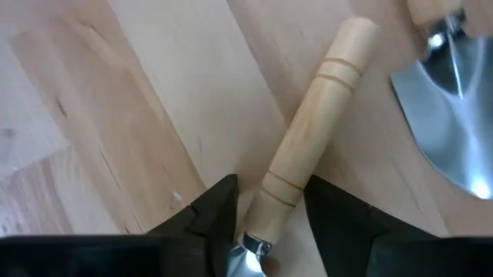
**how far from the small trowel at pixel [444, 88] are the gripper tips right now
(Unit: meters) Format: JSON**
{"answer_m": 0.08}

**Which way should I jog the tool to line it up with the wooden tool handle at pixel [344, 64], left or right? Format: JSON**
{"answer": "right"}

